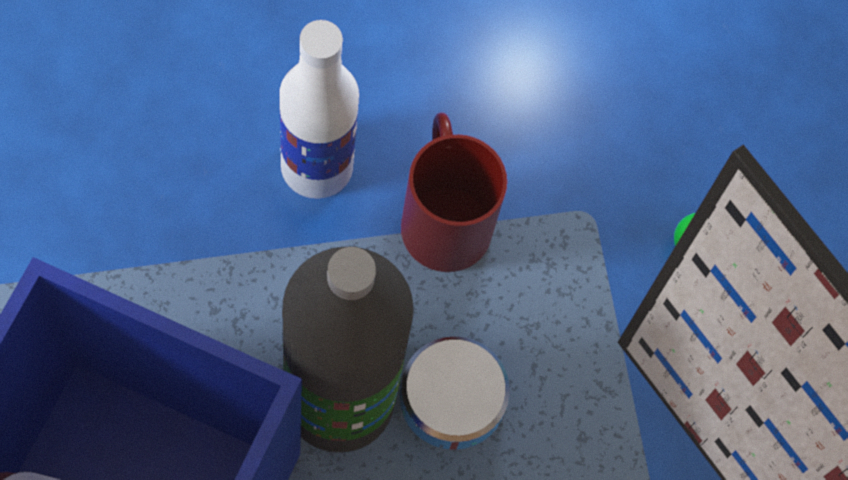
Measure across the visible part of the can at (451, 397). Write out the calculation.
Actual size ~ 8.8 cm
Edges: (433, 445), (474, 341)
Size in the image = sqrt((474 - 433)**2 + (445 - 341)**2) = 112 px
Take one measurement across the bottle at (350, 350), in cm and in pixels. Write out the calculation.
Actual size ~ 8.5 cm
Edges: (283, 337), (403, 361)
Size in the image = sqrt((403 - 283)**2 + (361 - 337)**2) = 122 px
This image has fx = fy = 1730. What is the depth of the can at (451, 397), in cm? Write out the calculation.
Depth = focal length * actual size / size in the image = 1730 * 8.8 / 112 = 135.9 cm
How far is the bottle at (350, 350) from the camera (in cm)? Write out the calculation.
Depth = focal length * actual size / size in the image = 1730 * 8.5 / 122 = 120.5 cm
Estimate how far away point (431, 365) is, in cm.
135.0
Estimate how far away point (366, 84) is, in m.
1.469
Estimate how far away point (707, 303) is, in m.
1.109
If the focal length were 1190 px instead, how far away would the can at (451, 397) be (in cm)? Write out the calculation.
Depth = focal length * actual size / size in the image = 1190 * 8.8 / 112 = 93.5 cm
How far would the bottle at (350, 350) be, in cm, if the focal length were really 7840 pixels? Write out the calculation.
Depth = focal length * actual size / size in the image = 7840 * 8.5 / 122 = 546.2 cm
